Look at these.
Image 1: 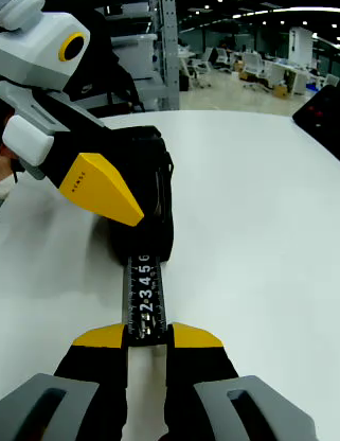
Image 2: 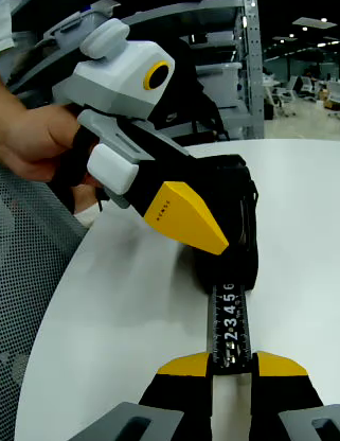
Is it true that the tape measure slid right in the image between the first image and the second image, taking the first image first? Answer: yes
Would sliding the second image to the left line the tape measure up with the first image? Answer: yes
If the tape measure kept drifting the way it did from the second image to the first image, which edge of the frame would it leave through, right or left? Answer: left
